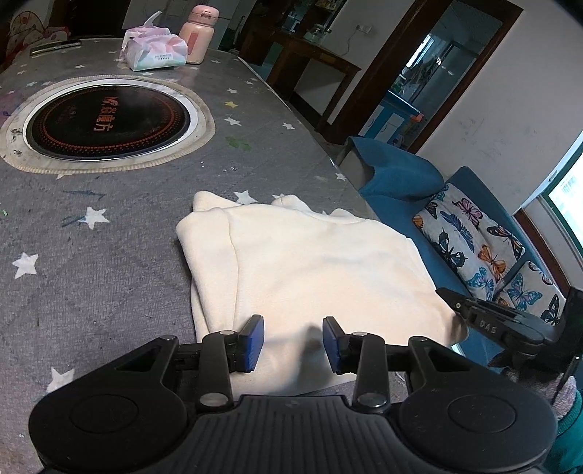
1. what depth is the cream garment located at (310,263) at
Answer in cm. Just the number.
21.3
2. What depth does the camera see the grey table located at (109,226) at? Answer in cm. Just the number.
17.1
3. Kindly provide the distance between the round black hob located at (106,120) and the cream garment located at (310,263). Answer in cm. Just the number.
30.3
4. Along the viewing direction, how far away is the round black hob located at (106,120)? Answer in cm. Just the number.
24.6
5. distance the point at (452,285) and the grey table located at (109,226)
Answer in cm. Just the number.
121.8
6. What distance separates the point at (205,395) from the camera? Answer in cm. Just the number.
6.1
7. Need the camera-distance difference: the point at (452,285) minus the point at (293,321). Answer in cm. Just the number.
87.3
